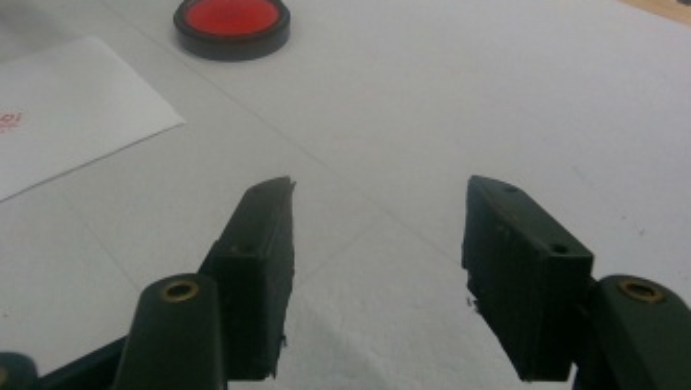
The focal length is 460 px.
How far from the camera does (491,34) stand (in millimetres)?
297

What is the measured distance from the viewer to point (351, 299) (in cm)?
16.1

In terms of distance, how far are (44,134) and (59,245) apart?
0.226ft

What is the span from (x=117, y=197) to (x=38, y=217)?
0.097 ft

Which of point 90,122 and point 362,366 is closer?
point 362,366

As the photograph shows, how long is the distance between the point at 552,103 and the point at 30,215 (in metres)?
0.255

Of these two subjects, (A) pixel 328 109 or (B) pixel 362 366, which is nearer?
(B) pixel 362 366

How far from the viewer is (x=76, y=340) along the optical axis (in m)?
0.144

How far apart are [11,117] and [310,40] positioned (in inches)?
6.42

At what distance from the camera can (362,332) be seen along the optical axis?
0.502 feet

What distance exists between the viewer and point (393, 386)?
0.142 meters

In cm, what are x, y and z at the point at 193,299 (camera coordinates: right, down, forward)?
(-2.2, 1.5, 6.6)

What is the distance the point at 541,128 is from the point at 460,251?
3.85 inches

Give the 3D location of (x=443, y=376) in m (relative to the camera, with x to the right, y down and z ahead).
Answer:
(0.031, 0.058, 0.145)

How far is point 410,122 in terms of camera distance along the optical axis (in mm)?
230

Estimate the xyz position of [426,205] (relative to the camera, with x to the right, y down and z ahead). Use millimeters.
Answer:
(34, 4, 193)

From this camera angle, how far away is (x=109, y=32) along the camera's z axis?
27.0 centimetres

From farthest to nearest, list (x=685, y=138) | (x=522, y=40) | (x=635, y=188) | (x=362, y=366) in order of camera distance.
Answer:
(x=522, y=40)
(x=685, y=138)
(x=635, y=188)
(x=362, y=366)

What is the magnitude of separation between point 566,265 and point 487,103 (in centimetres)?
19.0

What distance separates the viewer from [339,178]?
200 millimetres

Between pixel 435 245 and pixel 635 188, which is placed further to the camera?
pixel 635 188

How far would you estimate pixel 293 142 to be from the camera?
0.214 meters

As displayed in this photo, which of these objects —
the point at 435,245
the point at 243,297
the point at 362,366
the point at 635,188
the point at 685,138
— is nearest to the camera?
the point at 243,297
